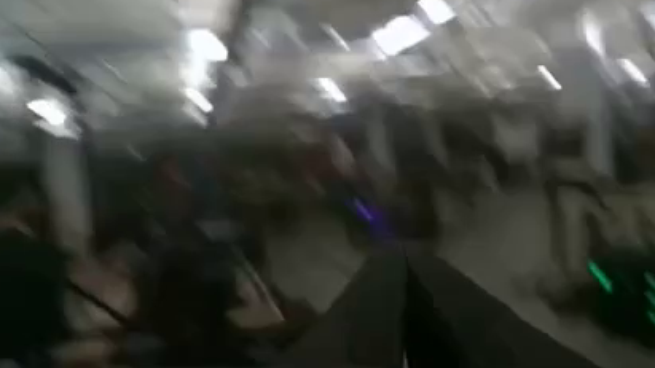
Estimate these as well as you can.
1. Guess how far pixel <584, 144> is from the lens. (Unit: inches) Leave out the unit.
131.0
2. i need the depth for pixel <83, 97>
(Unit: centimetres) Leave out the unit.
359.6
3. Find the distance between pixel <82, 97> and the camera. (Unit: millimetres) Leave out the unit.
3596
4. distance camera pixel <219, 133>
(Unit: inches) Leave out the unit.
150.7
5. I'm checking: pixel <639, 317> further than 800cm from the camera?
No
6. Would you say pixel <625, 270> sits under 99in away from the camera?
No
